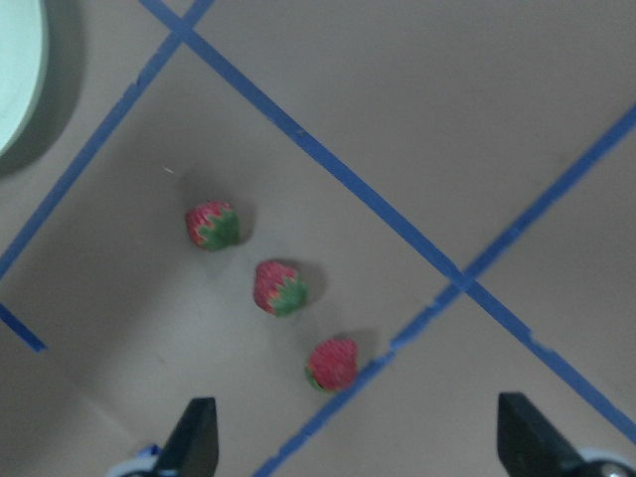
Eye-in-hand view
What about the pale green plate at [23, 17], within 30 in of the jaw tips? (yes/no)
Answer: Yes.
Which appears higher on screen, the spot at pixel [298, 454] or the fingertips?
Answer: The fingertips.
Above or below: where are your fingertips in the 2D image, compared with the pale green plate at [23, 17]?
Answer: Below.
